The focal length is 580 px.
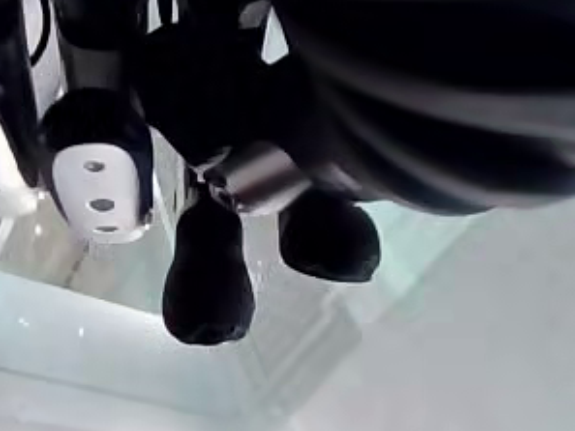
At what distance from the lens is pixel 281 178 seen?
0.089m

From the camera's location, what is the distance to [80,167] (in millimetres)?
97

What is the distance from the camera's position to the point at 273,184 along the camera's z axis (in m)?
0.091

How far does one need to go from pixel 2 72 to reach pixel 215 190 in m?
0.040

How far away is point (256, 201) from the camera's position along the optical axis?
0.096 meters

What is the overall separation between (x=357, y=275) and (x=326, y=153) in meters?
0.063

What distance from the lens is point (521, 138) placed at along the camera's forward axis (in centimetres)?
6.6

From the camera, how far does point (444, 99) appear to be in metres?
0.060

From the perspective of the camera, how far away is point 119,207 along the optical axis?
108 mm

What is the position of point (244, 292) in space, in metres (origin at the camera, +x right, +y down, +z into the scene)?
(-0.010, 0.018, 0.133)

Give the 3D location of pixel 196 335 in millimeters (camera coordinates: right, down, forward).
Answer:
(-20, 28, 131)

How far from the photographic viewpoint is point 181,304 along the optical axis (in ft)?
0.426

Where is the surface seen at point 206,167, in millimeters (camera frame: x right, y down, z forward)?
(-14, -8, 101)

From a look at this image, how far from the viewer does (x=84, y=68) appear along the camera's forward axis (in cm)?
9.7
